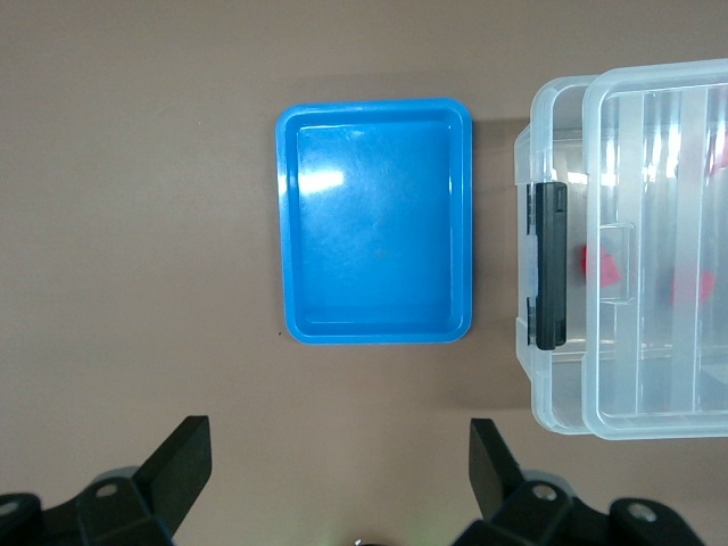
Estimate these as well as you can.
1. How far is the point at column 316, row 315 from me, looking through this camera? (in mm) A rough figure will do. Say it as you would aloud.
six hundred sixty-one millimetres
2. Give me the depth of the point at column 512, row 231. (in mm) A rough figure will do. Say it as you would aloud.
six hundred thirty-two millimetres
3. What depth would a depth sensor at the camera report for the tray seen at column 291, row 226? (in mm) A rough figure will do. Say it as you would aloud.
six hundred twenty-five millimetres
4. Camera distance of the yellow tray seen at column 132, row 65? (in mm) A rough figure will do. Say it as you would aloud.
not in the image
